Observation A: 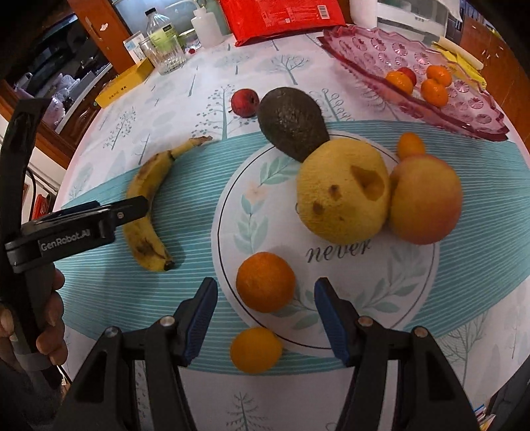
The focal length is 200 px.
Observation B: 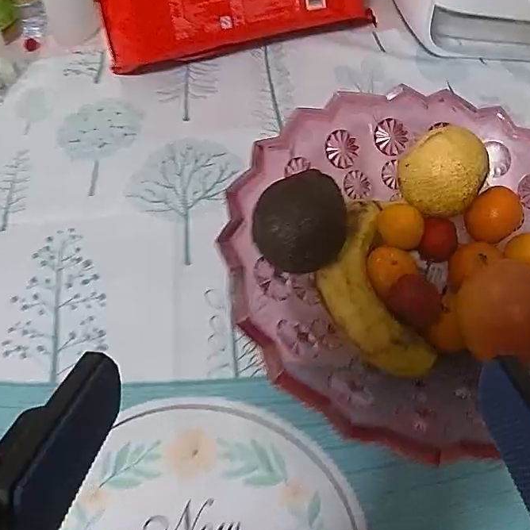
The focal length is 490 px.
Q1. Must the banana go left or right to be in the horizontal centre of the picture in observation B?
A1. left

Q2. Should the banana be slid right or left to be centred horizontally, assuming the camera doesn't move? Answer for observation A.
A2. right

